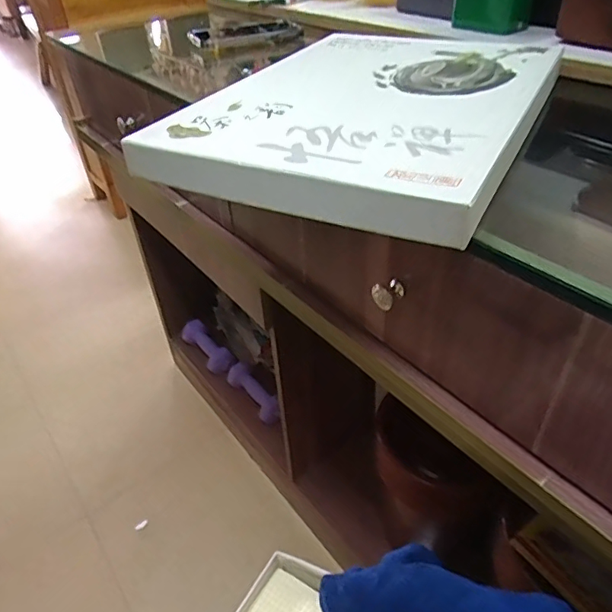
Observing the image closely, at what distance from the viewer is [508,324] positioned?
340mm

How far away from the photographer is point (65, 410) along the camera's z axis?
134.6cm

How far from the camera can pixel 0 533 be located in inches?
42.83

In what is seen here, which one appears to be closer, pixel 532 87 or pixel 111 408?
pixel 532 87

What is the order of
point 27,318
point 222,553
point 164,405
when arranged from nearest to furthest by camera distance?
point 222,553 < point 164,405 < point 27,318

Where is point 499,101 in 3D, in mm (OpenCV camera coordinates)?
(157, -166, 409)

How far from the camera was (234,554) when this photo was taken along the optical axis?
1.04 m

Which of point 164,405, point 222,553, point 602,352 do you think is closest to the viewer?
point 602,352

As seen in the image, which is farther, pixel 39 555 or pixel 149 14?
pixel 149 14

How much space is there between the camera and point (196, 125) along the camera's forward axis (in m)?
0.41

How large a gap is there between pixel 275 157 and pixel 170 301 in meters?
1.03

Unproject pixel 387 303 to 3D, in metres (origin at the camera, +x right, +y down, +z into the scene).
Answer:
(0.066, -0.002, 0.409)

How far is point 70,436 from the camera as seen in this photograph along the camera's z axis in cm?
127.0

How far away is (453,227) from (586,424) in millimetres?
158

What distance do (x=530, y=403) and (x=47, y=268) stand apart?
1907mm

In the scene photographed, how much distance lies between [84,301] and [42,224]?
65.5 cm

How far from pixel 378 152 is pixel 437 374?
19.1 cm

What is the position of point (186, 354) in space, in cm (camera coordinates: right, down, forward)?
(-31.9, 12.9, 134.3)

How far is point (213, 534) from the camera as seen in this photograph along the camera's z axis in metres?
1.08

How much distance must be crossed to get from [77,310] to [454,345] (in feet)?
5.20

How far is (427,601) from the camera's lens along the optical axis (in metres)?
0.34

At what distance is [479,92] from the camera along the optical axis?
17.09 inches

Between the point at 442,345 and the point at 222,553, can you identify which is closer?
the point at 442,345
